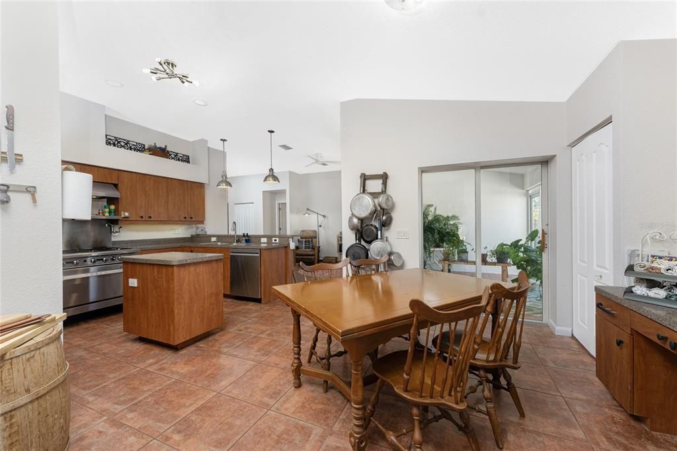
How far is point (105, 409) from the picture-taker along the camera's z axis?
5.66ft

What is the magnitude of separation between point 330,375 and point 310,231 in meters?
6.29

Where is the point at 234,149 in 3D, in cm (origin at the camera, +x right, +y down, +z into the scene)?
(-245, -178, 621)

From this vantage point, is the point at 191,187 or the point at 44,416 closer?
the point at 44,416

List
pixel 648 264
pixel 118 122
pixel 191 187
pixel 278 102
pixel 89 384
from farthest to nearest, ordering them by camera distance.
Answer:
1. pixel 191 187
2. pixel 118 122
3. pixel 278 102
4. pixel 89 384
5. pixel 648 264

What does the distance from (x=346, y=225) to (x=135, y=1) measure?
9.62 ft

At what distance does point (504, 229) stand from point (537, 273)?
2.11 ft

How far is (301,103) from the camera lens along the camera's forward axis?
3.77 meters

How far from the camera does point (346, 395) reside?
5.09ft

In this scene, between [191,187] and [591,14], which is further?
[191,187]

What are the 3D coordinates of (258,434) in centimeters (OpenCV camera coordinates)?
(-45, 118, 149)

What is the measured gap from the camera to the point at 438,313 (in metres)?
1.08

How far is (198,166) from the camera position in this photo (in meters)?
5.45

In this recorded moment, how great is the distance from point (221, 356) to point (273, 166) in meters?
6.18

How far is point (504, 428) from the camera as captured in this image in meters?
1.55

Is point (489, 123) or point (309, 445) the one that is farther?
point (489, 123)

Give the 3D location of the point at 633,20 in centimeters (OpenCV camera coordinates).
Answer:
(197, -138, 177)

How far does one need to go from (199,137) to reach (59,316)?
4924 millimetres

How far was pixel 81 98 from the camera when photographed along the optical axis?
12.5ft

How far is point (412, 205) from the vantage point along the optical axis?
3395mm

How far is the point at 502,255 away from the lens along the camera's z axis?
3.35 meters

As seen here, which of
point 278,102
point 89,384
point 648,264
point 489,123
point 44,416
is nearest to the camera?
point 44,416

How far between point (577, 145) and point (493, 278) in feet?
5.70
